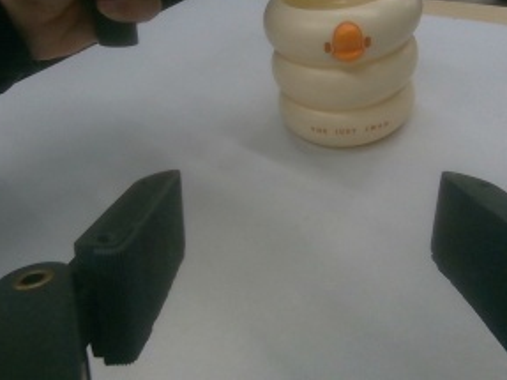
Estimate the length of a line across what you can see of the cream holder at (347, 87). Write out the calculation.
True span ~ 9.3 cm
Opposite edges: (279, 84), (415, 69)
Span in pixels = sqrt((415 - 279)**2 + (84 - 69)**2) = 137 px
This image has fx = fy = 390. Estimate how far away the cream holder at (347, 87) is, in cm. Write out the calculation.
Depth = focal length * true span / span in pixels = 390 * 9.3 / 137 = 26.5 cm
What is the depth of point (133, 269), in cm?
6.7
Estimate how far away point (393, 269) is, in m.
0.208
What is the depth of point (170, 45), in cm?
47.5
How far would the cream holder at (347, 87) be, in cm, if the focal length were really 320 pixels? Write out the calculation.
Depth = focal length * true span / span in pixels = 320 * 9.3 / 137 = 21.7 cm
